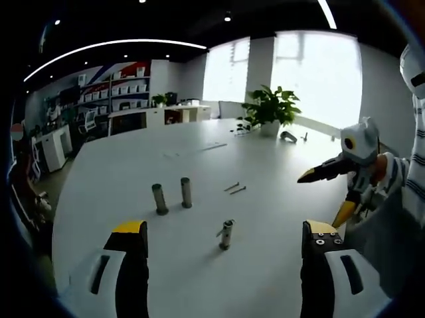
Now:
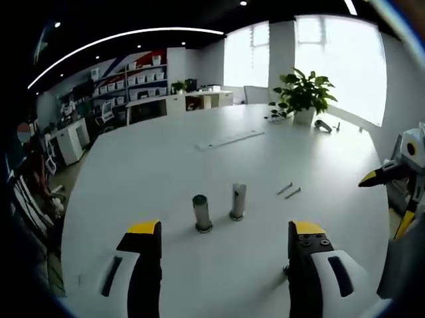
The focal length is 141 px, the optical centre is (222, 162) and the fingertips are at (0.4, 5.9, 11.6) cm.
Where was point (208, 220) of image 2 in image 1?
[164, 205]
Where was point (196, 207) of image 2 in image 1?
[155, 194]
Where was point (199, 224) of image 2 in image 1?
[159, 209]
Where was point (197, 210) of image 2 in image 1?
[156, 197]
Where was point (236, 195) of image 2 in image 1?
[184, 186]
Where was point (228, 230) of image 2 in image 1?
[180, 214]
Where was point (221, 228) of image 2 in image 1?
[175, 213]
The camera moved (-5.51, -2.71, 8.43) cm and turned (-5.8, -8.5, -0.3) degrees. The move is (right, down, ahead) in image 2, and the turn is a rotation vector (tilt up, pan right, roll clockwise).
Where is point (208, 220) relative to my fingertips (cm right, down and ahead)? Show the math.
Same point in image 1: (164, 205)
Lens distortion: small
With the camera's turn undone = (164, 205) rotated by (5.8, 8.5, 0.3) degrees = (188, 188)
Shift in y = 188 - 220 = -32 px
Pixels from centre = 188 - 162 = 26 px
Depth = (focal length * move down - pixels from centre * move ahead) / shift = (141 * (-2.71) - 26 * 8.43) / (-32) = (-382.11 - 219.18) / (-32) = -601.29 / (-32) = 18.8 cm
Right of the camera ~ -2.1 cm
Down from the camera ~ 8.4 cm
From the fingertips = (right, down, depth) - fingertips = (-2.1, 8.4, 18.8) - (0.4, 5.9, 11.6) = (-2.5, 2.5, 7.2) cm
Is that point where the fingertips would close? no
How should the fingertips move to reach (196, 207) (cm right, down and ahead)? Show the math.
Same point in image 1: (155, 194)
Lens distortion: small
With the camera's turn undone = (155, 194) rotated by (5.8, 8.5, 0.3) degrees = (180, 178)
Shift in y = 178 - 207 = -29 px
Pixels from centre = 178 - 162 = 16 px
Depth = (focal length * move down - pixels from centre * move ahead) / shift = (141 * (-2.71) - 16 * 8.43) / (-29) = (-382.11 - 134.88) / (-29) = -516.99 / (-29) = 17.8 cm
Right of the camera ~ -3.4 cm
Down from the camera ~ 6.0 cm
From the fingertips = (right, down, depth) - fingertips = (-3.4, 6.0, 17.8) - (0.4, 5.9, 11.6) = (-3.8, 0.1, 6.2) cm
Is that point where the fingertips would close? no
